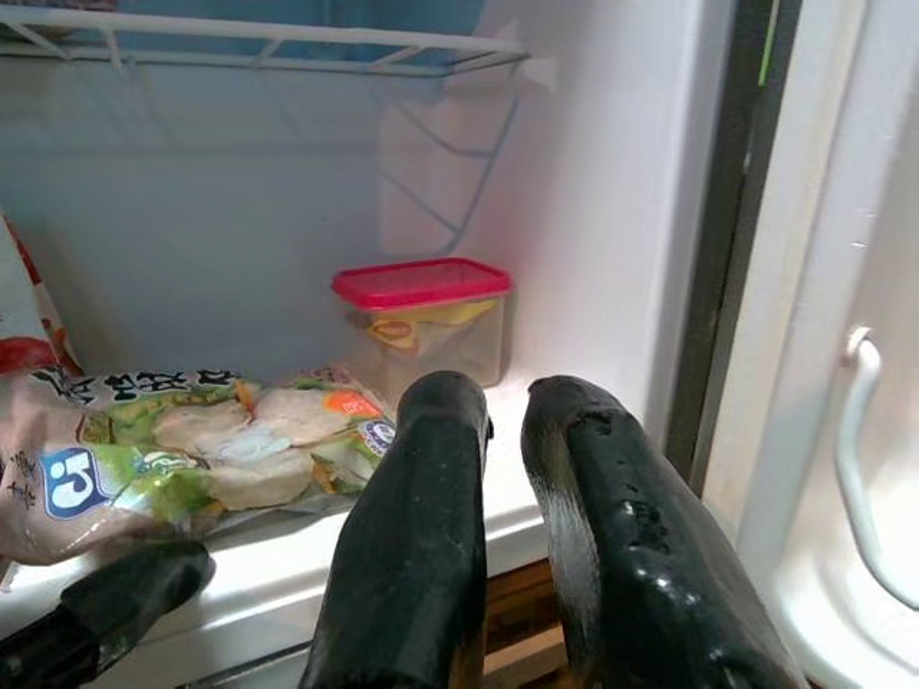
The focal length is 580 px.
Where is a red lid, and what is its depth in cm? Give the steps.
Pixel: (404, 286)
Endpoints: (337, 293), (505, 273)
Apparent size = sqrt((505 - 337)**2 + (293 - 273)**2) = 169 px
Actual size ~ 10.0 cm
Distance = focal length * actual size / apparent size = 580 * 10.0 / 169 = 34.3 cm
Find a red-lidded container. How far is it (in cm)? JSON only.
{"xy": [425, 316], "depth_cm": 34.6}
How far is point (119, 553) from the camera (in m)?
0.20
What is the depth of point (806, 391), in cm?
16.0
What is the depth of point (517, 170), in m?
0.32
